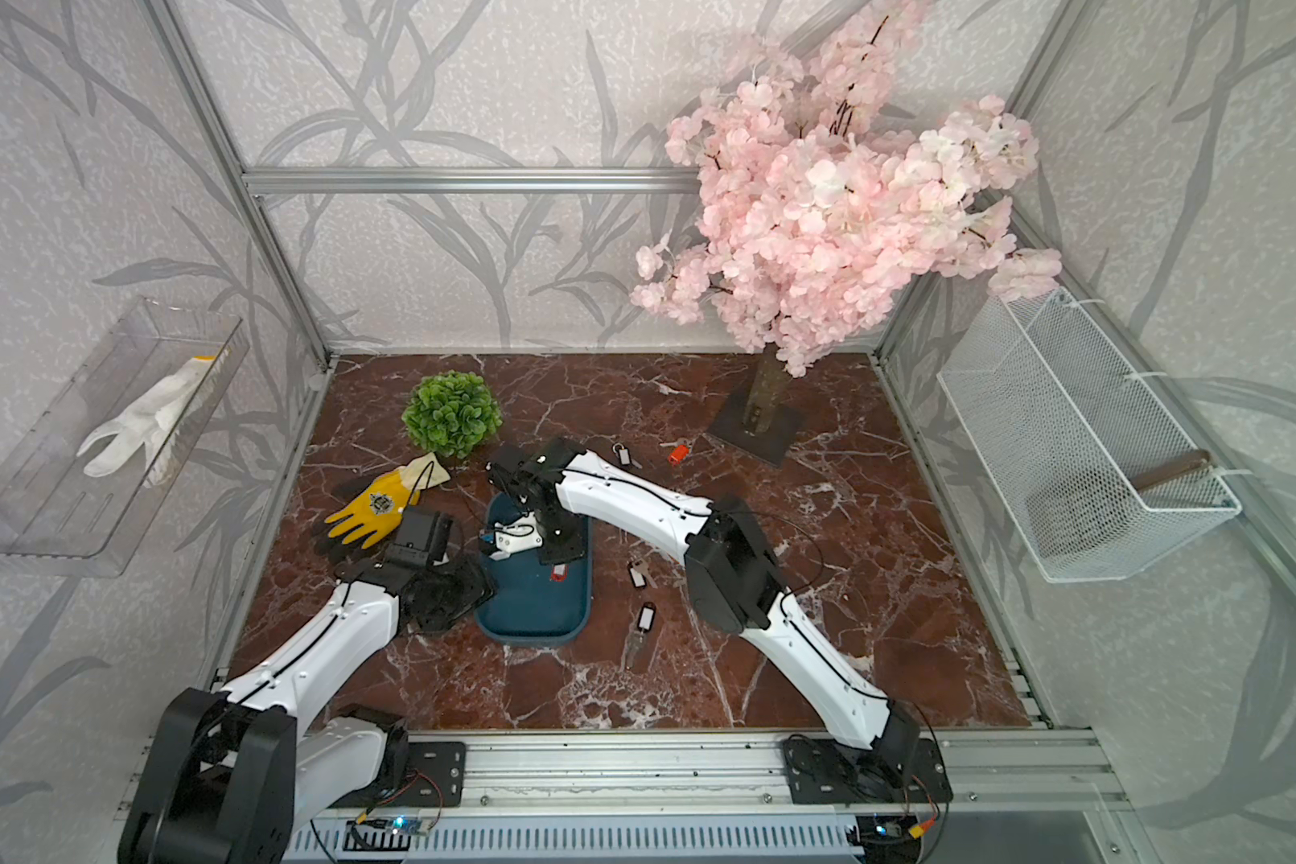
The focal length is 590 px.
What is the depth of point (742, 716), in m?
0.799
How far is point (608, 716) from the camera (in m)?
0.798
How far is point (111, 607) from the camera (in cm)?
72.5
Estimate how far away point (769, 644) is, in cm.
62.2
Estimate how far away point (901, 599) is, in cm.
90.2
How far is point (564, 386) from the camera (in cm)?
118.0
